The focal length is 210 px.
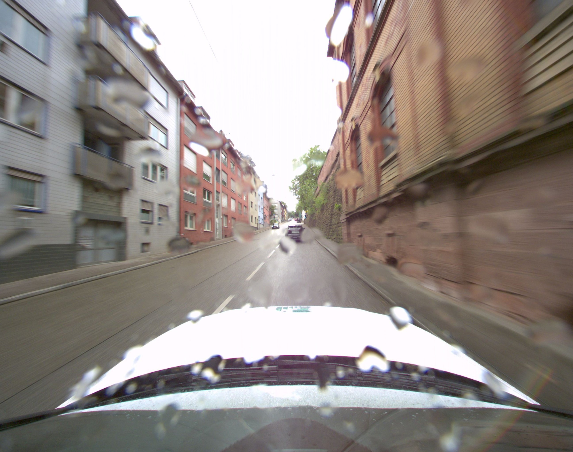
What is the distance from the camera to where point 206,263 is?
980 centimetres

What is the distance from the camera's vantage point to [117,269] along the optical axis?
8887mm

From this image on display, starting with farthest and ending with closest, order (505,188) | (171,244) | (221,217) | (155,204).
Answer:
(221,217) → (171,244) → (155,204) → (505,188)

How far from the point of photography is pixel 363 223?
9.59 meters

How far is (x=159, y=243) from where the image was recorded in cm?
1393

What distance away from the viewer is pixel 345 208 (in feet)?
40.8

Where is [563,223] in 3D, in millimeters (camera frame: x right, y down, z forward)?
(3152, -14, 2475)

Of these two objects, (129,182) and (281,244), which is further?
(281,244)

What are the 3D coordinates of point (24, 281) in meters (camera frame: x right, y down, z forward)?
(-8.45, 1.80, 6.82)

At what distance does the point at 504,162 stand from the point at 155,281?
842 cm

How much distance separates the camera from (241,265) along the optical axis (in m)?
8.73

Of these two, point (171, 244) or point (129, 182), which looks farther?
point (171, 244)

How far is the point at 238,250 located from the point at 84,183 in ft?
27.2

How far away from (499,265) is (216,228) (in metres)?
24.2

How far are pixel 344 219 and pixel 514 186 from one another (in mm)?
9308

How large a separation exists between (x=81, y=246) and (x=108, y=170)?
3.55 m

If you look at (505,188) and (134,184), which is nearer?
(505,188)

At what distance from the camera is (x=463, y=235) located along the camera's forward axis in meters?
3.88

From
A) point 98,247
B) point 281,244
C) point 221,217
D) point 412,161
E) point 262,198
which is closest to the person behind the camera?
point 412,161

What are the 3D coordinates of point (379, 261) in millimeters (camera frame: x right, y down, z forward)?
(3286, 1330, 7928)

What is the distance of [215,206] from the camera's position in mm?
23625

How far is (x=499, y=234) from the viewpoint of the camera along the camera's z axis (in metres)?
3.25

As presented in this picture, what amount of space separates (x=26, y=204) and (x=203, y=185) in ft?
46.5
